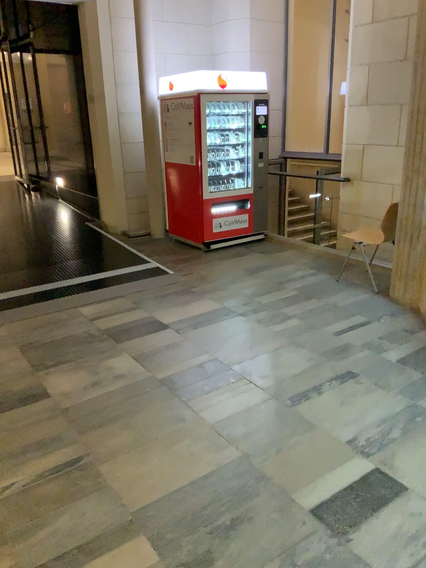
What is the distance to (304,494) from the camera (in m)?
2.04

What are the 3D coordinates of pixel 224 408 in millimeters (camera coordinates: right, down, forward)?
(68, 742, 2684)

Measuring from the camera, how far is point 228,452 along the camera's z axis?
2.32 m

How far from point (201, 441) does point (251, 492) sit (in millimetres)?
423

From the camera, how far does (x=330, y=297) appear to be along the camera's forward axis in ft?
13.9

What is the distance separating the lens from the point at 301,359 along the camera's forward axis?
3.19m

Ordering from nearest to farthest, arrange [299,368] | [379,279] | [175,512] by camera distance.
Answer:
1. [175,512]
2. [299,368]
3. [379,279]

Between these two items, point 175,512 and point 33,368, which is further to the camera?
point 33,368

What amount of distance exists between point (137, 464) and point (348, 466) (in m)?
0.99

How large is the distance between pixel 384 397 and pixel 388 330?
96cm

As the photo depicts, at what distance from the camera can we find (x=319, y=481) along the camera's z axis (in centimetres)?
211

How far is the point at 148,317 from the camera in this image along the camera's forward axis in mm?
3951

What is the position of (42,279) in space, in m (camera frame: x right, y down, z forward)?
(-1.72, 0.02, 4.78)

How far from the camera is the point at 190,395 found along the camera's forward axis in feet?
9.28

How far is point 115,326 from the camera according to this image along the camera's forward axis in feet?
12.5

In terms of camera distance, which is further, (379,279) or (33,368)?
(379,279)

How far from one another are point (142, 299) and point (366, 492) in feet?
8.98

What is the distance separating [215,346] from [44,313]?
162 cm

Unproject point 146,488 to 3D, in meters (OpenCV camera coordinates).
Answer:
(-0.29, 0.94, 2.11)

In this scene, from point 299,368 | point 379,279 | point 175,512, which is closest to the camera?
point 175,512

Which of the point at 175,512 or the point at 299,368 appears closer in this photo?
the point at 175,512

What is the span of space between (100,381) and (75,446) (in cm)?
63

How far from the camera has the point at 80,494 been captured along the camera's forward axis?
208 centimetres
